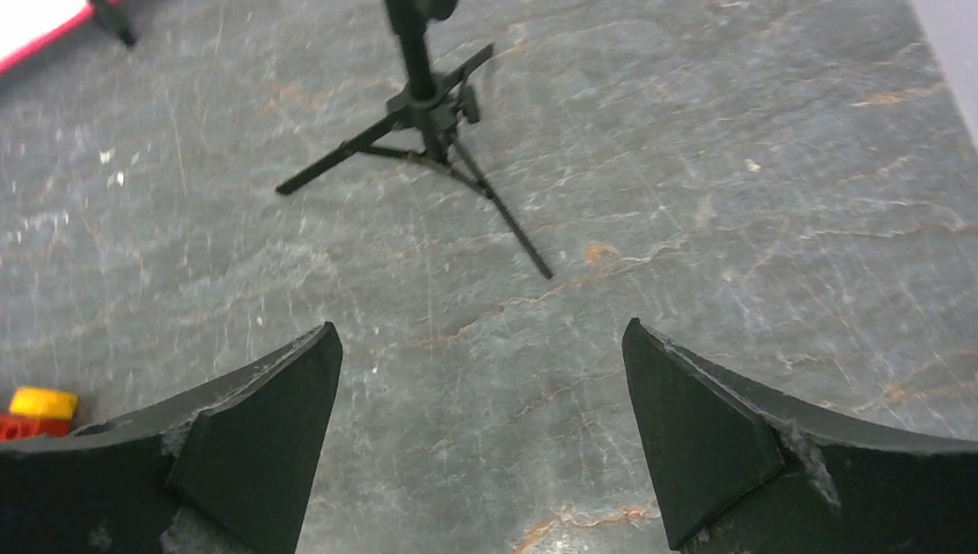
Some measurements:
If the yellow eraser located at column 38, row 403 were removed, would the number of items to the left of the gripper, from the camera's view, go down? Yes.
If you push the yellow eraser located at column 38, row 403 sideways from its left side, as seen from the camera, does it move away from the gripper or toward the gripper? Toward the gripper.
